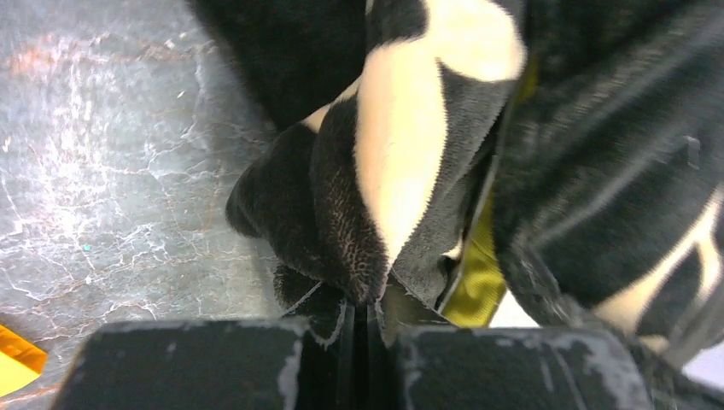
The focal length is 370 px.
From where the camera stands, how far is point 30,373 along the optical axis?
0.591 ft

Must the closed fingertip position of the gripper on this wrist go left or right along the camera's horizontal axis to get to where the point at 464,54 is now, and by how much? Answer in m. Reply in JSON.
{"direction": "right", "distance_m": 0.037}

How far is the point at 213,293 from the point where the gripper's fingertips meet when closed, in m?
0.12

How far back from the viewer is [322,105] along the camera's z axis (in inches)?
8.20

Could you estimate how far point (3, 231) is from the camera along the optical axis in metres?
0.17

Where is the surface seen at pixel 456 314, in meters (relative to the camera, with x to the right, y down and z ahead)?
(0.049, 0.060, 0.204)

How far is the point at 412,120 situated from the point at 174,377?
102 mm

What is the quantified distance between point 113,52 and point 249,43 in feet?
0.19

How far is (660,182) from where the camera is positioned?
0.483 feet

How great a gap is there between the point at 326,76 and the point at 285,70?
0.02 m

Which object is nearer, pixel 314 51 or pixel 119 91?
pixel 119 91

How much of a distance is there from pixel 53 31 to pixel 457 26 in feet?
0.53

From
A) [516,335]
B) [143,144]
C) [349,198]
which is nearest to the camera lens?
[516,335]

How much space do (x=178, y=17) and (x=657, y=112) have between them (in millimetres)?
205

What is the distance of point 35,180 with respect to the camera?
0.538 ft

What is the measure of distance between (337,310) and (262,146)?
14.1 cm

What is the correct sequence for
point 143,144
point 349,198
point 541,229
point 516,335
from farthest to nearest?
point 143,144 > point 541,229 > point 349,198 > point 516,335

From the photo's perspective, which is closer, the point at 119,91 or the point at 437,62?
the point at 437,62

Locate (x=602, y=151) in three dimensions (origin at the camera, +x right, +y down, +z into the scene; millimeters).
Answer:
(93, -22, 145)

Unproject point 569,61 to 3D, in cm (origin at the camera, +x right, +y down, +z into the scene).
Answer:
(8.4, -6.0, 15.3)

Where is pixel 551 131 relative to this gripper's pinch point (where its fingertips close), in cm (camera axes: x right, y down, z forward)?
(7.7, -4.9, 0.1)

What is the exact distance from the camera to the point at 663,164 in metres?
0.14

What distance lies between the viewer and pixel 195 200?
0.647 ft

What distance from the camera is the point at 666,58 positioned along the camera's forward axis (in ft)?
0.45

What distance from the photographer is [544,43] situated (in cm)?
15.4

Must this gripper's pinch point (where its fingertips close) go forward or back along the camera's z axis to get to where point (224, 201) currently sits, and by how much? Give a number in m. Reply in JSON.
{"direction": "forward", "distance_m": 0.055}

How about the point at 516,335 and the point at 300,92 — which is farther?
the point at 300,92
